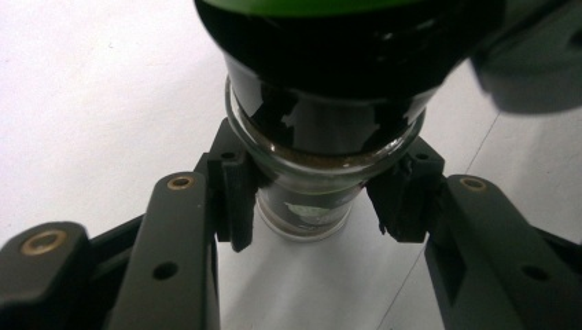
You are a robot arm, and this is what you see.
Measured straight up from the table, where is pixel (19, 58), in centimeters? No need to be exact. 0
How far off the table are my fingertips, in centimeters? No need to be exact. 3
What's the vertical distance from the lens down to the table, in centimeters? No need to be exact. 13
